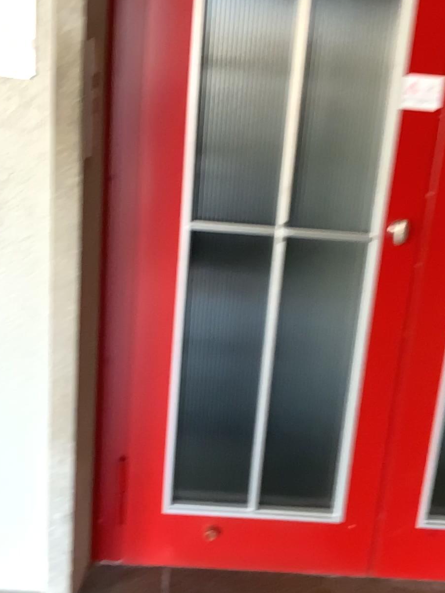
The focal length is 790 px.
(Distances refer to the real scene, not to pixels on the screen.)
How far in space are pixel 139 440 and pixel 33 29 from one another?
1156mm

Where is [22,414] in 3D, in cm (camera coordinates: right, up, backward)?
(-52, -30, -201)

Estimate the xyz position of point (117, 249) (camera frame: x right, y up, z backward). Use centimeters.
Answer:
(-29, 13, -217)

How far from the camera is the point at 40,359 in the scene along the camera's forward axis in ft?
6.46

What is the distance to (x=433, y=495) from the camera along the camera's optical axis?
7.96 ft

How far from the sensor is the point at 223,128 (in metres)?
2.16

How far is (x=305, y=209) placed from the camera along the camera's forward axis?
7.19ft

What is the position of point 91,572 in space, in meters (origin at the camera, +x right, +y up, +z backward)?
(-0.39, -0.82, -2.31)

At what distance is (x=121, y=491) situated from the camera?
2336 millimetres

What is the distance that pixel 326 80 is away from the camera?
214 cm

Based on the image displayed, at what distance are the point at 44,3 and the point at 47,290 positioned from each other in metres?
0.65

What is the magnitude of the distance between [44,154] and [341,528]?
1420 mm

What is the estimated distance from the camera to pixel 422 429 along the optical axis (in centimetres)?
233

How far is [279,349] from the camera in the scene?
225 centimetres

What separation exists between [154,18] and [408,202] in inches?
32.3

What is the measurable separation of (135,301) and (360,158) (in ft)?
2.39

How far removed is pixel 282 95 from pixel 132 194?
0.48 meters

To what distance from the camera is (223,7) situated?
412cm
